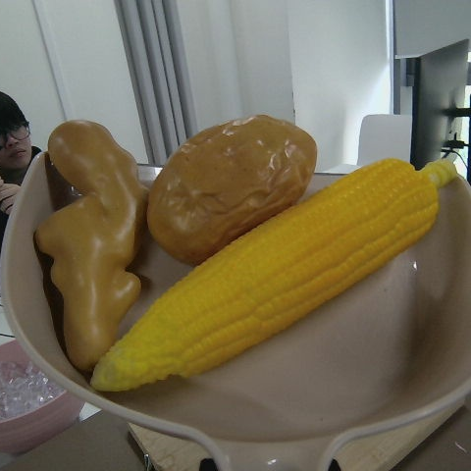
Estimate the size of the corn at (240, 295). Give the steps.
Physical size ≈ 17.4 cm
Edge pixels: (94, 387), (451, 164)
Size in pixels = √((451 − 94)² + (387 − 164)²) = 421 px
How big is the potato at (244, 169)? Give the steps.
Physical size ≈ 7.8 cm
Edge pixels: (149, 229), (305, 131)
Size in pixels = √((305 − 149)² + (229 − 131)²) = 184 px
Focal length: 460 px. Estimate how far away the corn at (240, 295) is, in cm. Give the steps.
Depth = focal length × physical size ÷ size in pixels = 460 × 17.4 ÷ 421 = 19.0 cm
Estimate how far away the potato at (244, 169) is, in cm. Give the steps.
Depth = focal length × physical size ÷ size in pixels = 460 × 7.8 ÷ 184 = 19.5 cm
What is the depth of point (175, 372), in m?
0.160
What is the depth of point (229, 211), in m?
0.180
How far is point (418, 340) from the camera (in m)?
0.190
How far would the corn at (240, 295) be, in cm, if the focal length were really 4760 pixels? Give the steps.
Depth = focal length × physical size ÷ size in pixels = 4760 × 17.4 ÷ 421 = 196.7 cm
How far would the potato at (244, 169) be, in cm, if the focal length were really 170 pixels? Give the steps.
Depth = focal length × physical size ÷ size in pixels = 170 × 7.8 ÷ 184 = 7.2 cm
